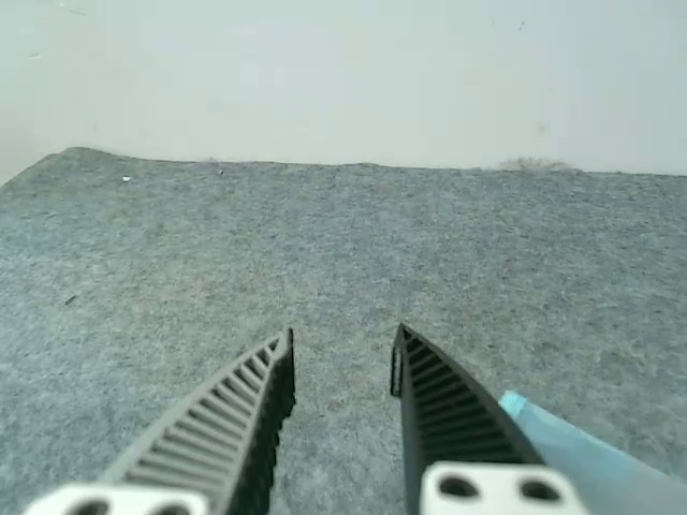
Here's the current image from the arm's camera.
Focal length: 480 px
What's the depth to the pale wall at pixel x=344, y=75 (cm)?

44.3 centimetres.

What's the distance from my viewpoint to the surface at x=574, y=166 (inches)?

Roughly 18.1 inches from the viewpoint.

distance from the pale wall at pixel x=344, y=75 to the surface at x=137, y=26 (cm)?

roughly 19.2 centimetres

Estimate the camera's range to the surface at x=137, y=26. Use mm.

Around 442 millimetres.

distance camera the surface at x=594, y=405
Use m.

Roughly 0.261 metres.

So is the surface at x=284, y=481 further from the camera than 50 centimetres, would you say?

no

